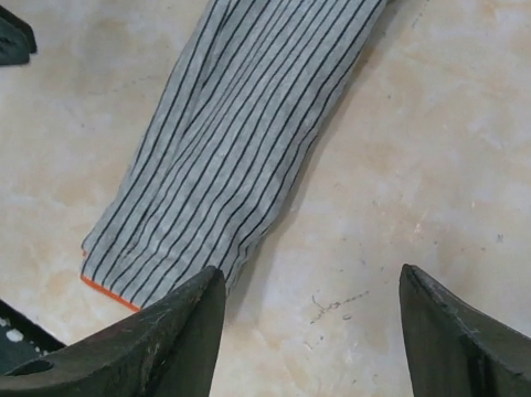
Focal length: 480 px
Taken left-right from the claw, the grey striped underwear seen at (257,78) is located 2.8 cm left.
The fingertips would draw even with the grey striped underwear seen at (257,78) after a forward move of 11.6 cm.
